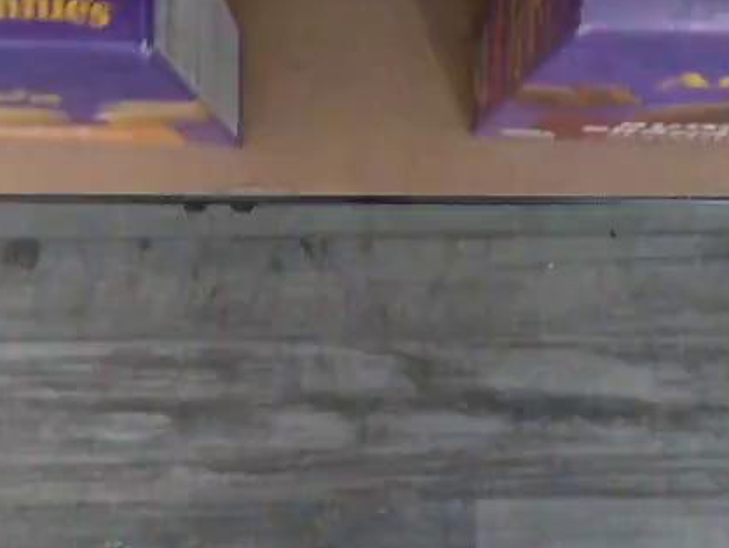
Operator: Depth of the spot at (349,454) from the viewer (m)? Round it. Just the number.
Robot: 0.49
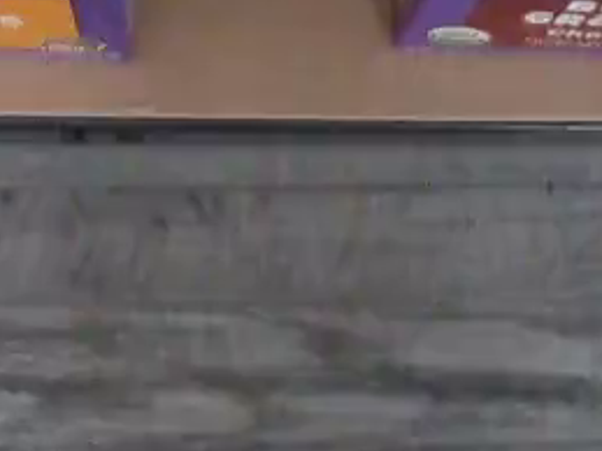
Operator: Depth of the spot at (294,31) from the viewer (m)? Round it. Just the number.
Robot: 0.51
